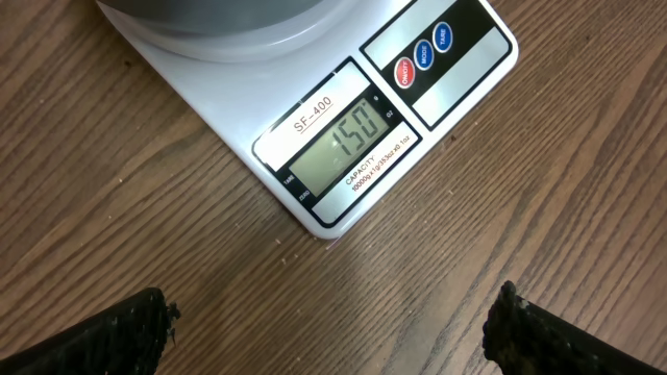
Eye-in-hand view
<question>Do you know how wide the display is?</question>
<answer>Roughly 20 mm</answer>
